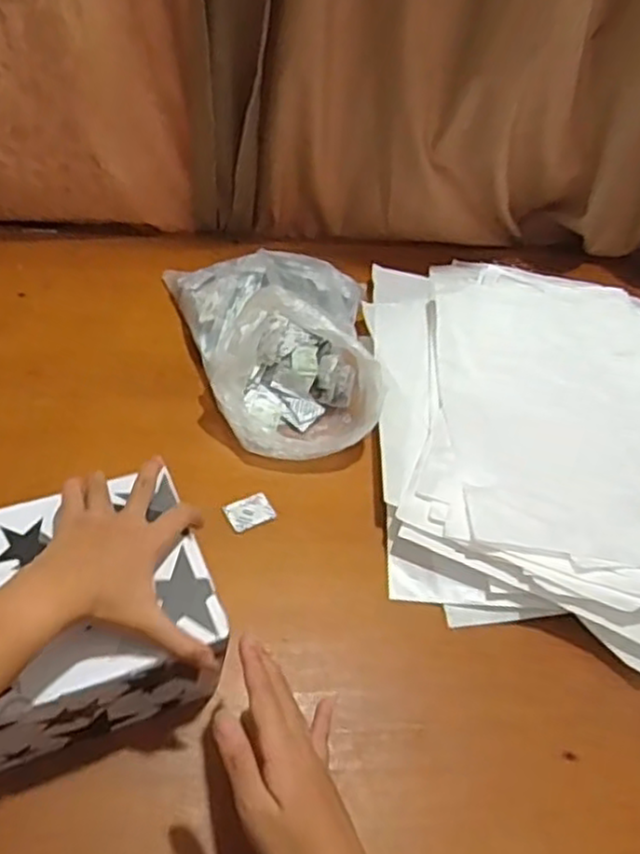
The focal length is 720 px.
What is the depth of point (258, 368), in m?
0.682
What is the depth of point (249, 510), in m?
0.652
